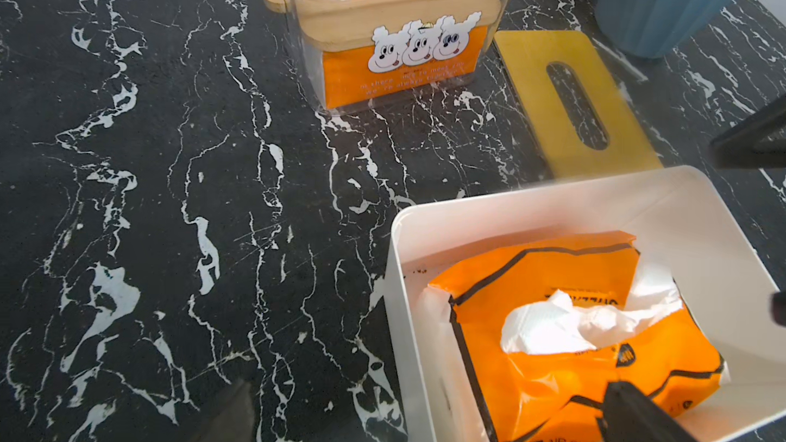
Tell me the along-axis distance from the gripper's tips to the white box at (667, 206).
16.2 cm.
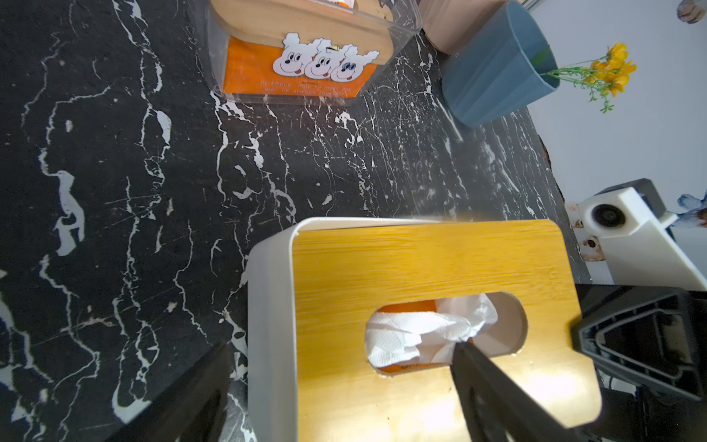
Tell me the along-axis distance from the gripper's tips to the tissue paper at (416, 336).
3.8 cm.
